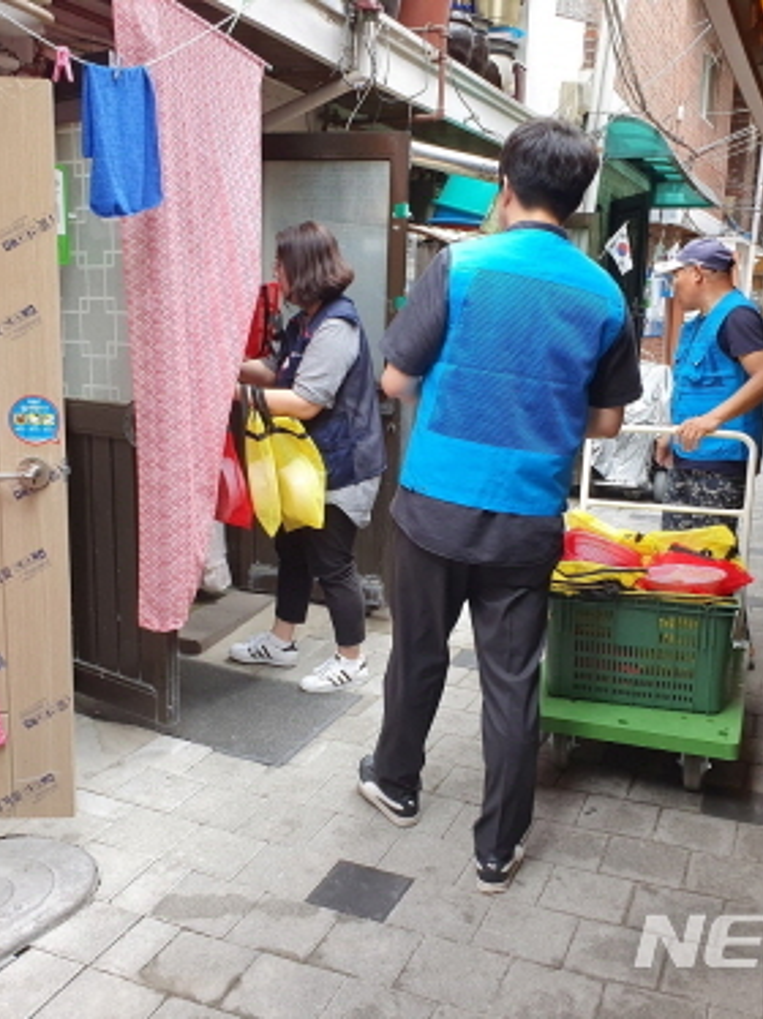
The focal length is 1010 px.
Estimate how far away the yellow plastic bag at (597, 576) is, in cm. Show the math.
Edge pixels: (551, 575), (639, 580)
True size ~ 32.7 cm
Size in pixels = sqrt((639 - 551)**2 + (580 - 575)**2) = 88 px
Distance = focal length * true size / size in pixels = 1010 * 32.7 / 88 = 375.3 cm
